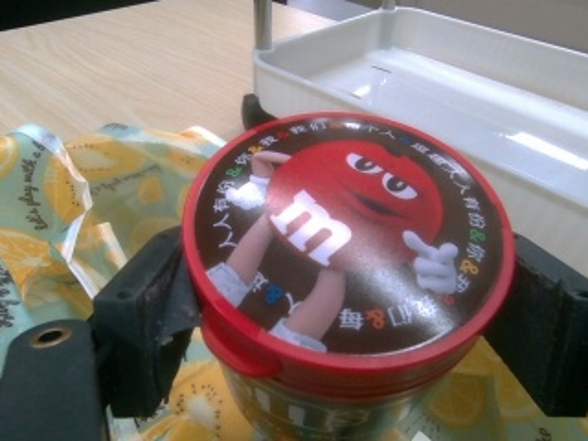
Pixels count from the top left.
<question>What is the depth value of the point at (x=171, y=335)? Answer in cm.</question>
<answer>Somewhere near 7.5 centimeters.</answer>
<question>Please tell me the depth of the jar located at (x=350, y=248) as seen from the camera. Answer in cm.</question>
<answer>Around 7.3 centimeters.</answer>
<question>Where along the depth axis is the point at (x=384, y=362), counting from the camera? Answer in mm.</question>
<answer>Somewhere near 61 millimeters.</answer>
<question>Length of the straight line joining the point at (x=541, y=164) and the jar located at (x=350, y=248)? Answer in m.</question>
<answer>Approximately 0.261 meters.</answer>
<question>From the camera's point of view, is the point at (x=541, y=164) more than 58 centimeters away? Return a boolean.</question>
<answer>false</answer>
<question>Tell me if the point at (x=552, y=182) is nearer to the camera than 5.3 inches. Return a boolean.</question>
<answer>false</answer>
